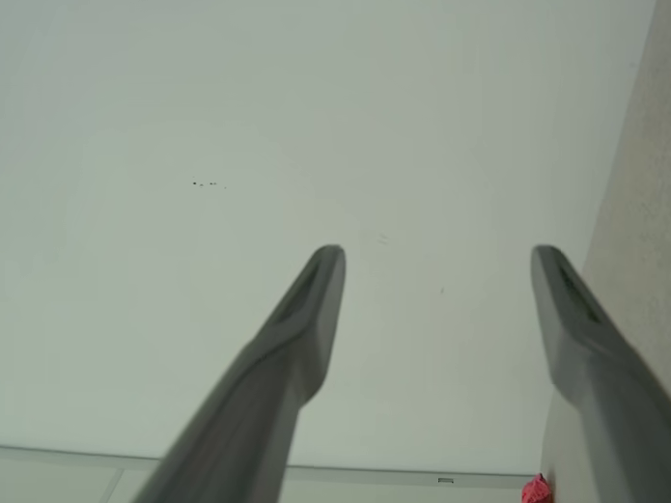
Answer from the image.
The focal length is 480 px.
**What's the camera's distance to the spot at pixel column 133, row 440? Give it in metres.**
1.295 metres

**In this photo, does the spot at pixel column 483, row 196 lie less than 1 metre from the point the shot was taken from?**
Yes

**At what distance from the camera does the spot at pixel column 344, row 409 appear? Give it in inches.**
41.3 inches

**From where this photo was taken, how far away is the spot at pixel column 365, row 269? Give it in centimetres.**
77.6 centimetres

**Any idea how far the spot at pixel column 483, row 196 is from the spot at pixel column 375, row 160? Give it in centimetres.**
15.9 centimetres

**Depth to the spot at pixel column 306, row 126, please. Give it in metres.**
0.635 metres

